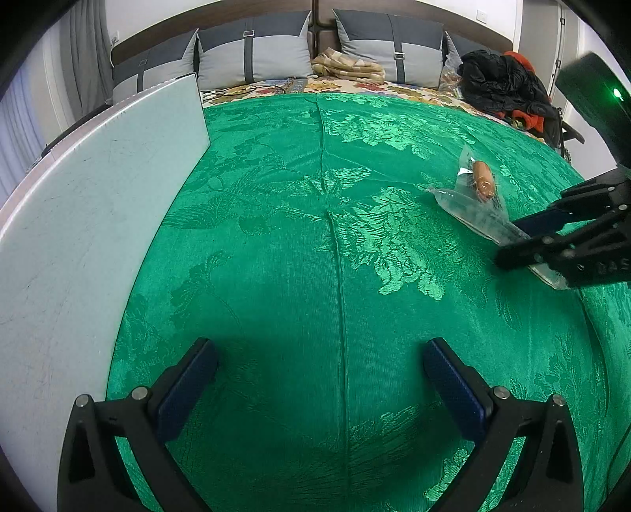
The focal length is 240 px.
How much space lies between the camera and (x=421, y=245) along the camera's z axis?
0.492 feet

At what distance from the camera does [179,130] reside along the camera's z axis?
175mm

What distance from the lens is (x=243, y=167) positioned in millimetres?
209

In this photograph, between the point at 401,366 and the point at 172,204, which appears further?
the point at 172,204

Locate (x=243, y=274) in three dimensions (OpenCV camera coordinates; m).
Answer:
(-0.043, 0.002, 0.137)

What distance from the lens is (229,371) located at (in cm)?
10.4

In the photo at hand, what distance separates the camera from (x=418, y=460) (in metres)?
0.08

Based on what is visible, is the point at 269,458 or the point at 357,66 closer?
the point at 269,458

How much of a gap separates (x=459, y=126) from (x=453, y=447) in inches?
17.44

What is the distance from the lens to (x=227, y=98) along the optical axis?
664 millimetres

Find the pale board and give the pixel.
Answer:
(91, 221)

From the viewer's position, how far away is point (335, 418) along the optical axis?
9.2 cm

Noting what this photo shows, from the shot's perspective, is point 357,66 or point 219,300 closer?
point 219,300

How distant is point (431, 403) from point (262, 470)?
83 millimetres

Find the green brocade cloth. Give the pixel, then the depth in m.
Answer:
[300,244], 0.150 m

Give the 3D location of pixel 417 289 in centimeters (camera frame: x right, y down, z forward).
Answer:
(5.7, 1.1, 13.1)

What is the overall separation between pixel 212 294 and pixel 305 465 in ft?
0.33

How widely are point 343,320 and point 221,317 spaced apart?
0.06 meters

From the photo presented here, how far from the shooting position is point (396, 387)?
3.92 inches
